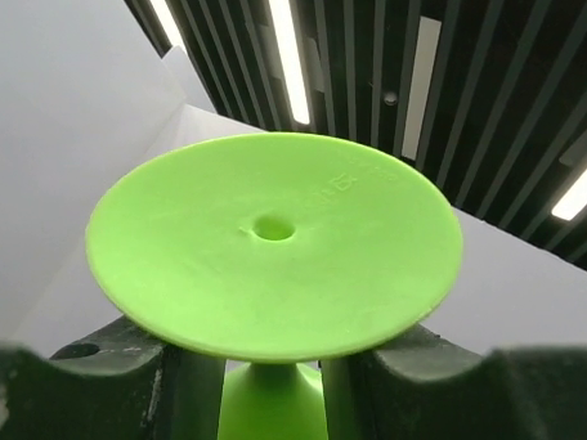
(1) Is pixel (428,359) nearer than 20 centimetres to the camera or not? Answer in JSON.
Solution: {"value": true}
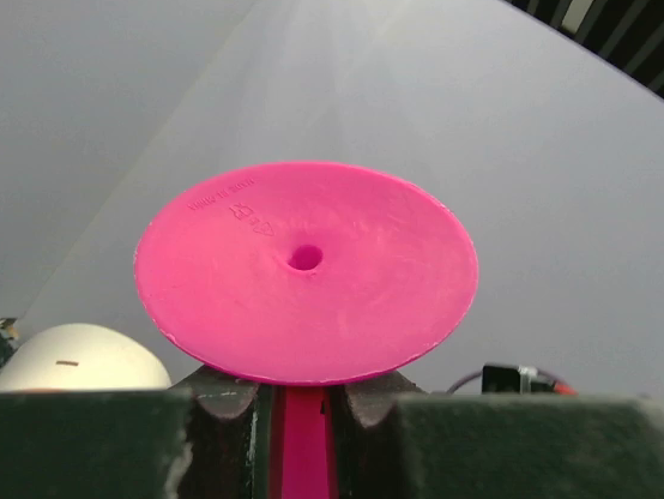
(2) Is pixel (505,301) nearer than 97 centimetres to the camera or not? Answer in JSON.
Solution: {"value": true}
